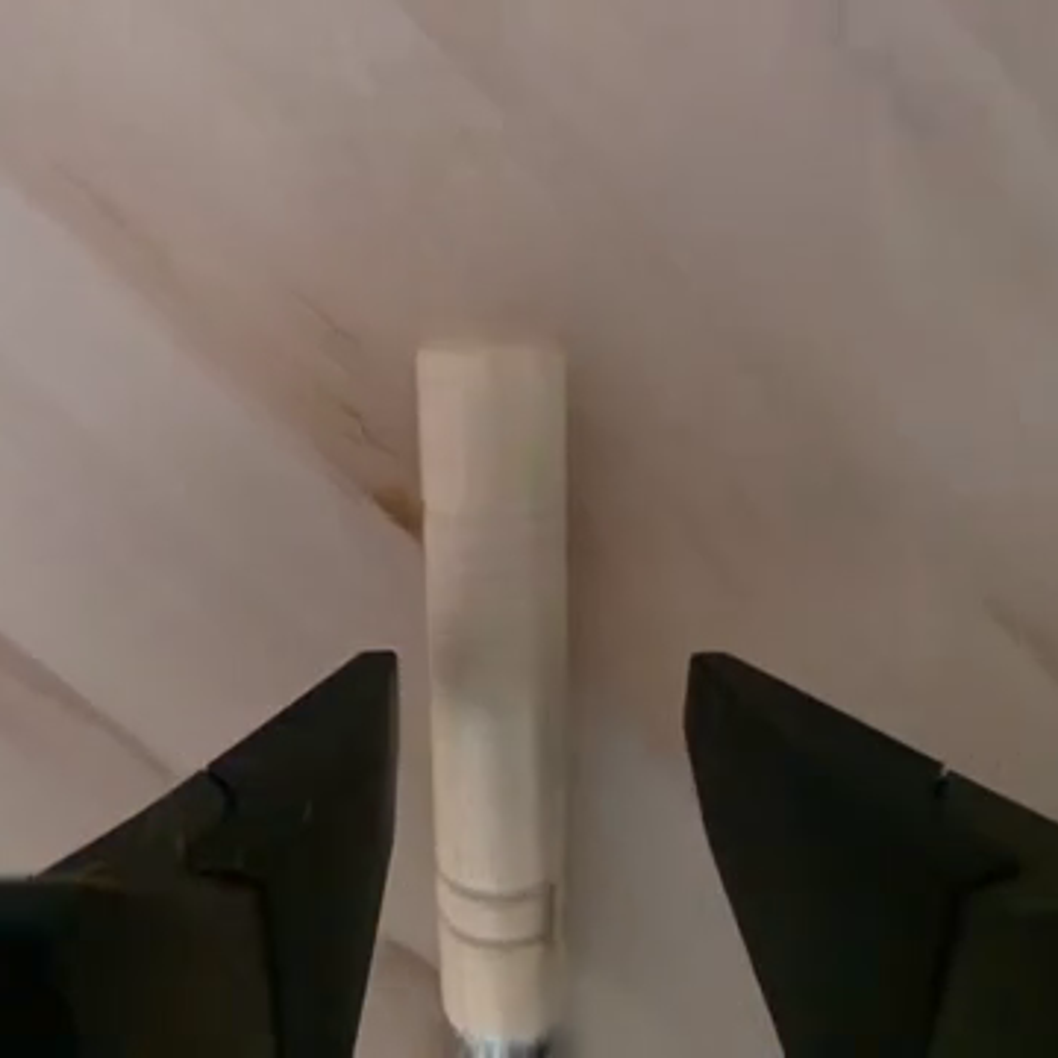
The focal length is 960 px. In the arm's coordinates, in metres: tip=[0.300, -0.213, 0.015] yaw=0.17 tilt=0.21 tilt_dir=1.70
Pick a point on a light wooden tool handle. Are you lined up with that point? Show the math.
Light wooden tool handle: at (492, 392)
Going straight down, the gripper lands at: (545, 682)
Offset right in the image ≈ -0.007 m
Offset up in the image ≈ 0.036 m
Image right, in the arm's axes = (cos(yaw), sin(yaw)) = (cos(0.17), sin(0.17)) = (0.986, 0.169)
Image up, in the arm's axes = (-sin(yaw), cos(yaw)) = (-0.169, 0.986)
Move = offset right · image right + offset up · image up = -0.007 · (0.986, 0.169) + 0.036 · (-0.169, 0.986) = (-0.013, 0.034) m
Goal = tip + move = (0.300, -0.213) + (-0.013, 0.034) = (0.287, -0.179) m
Distance to move = √((-0.013)² + 0.034²) = 0.036 m
Lined up (within 0.02 m)? 0.036 ≥ 0.02, so no
